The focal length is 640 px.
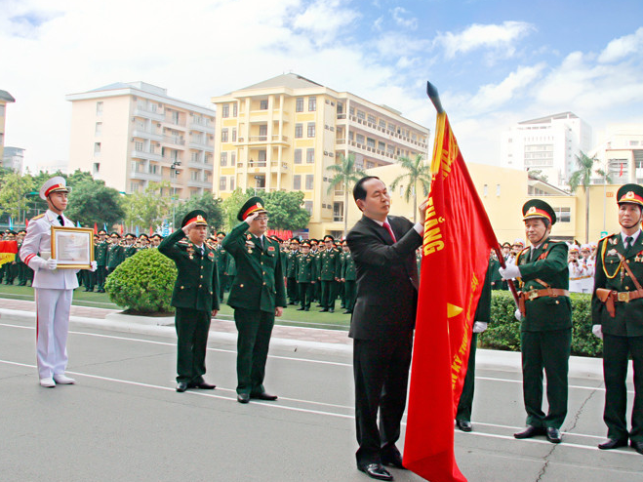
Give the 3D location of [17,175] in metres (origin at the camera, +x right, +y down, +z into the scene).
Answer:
(-25.46, -5.51, 53.76)

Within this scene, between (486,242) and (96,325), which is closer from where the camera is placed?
(486,242)

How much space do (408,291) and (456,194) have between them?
748 millimetres

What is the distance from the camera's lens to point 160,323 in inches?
507

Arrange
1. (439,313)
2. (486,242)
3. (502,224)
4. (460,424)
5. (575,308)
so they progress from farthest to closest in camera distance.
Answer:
1. (502,224)
2. (575,308)
3. (460,424)
4. (486,242)
5. (439,313)

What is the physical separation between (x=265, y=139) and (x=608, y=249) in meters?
64.6

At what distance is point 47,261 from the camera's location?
7.04m

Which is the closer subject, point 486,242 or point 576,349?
point 486,242

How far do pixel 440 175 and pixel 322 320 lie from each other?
11.4 m

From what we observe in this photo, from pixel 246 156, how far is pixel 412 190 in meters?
19.3

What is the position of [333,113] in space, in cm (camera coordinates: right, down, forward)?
(127, -1382, 6964)

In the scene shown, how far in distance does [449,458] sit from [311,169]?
65.3 meters

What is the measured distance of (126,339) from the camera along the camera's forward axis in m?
11.6

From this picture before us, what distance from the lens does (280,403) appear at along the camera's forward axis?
6.80 metres

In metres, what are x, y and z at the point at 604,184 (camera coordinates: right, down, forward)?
(24.76, -4.91, 56.23)

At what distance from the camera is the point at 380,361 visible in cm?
447

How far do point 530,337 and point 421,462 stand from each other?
7.19ft

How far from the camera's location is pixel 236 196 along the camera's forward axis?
61612mm

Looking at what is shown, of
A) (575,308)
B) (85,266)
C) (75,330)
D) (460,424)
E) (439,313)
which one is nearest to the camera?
(439,313)

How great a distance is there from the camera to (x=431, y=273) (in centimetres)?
402

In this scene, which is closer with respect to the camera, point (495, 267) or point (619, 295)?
point (619, 295)

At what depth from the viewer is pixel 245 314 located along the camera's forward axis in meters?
6.91

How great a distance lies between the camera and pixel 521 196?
58.8m
